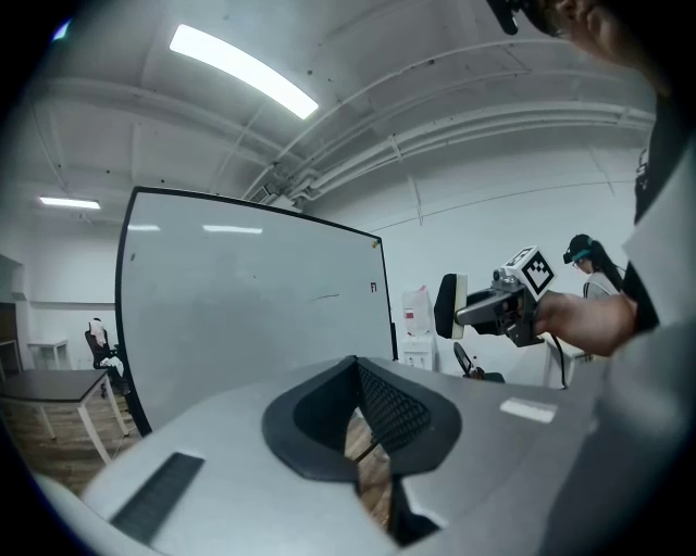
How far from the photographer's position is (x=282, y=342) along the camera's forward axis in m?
0.541

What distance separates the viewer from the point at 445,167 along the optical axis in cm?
156.5

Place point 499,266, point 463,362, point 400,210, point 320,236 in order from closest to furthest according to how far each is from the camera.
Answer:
point 320,236
point 463,362
point 499,266
point 400,210

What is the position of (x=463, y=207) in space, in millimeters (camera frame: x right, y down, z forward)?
(1221, -738, 1473)

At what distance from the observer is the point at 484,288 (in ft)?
4.413

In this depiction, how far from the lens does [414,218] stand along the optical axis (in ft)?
5.827

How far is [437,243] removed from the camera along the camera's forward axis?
5.329 ft

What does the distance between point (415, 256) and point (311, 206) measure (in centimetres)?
203.5

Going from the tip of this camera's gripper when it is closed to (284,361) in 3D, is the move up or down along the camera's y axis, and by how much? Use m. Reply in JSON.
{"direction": "down", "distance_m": 0.252}

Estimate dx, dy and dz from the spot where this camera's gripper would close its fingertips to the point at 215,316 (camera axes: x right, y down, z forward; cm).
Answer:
(-40.9, 6.7, 29.6)

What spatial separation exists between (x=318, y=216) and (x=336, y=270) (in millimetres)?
2196

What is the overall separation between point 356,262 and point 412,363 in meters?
1.234

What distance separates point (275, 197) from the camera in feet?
7.844

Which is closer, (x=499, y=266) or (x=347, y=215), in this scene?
(x=499, y=266)

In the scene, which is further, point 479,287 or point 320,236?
point 479,287

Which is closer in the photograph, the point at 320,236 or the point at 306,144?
the point at 320,236

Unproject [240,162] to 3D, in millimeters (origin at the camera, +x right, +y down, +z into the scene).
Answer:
(-1876, -1985, 2186)

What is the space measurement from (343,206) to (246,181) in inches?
84.26

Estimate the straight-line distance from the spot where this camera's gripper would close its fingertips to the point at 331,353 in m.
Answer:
0.643

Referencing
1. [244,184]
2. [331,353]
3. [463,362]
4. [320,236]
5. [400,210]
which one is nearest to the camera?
[331,353]

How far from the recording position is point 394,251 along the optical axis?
190.2 cm

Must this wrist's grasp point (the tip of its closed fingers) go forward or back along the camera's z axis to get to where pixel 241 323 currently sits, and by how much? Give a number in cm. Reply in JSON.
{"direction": "forward", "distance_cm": 34.9}

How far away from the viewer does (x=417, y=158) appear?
68.86 inches

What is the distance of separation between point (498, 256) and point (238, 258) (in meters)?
1.999

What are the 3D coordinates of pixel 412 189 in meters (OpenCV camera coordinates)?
(0.762, -1.058, 1.775)

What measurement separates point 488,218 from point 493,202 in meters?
0.195

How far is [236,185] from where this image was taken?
268.2cm
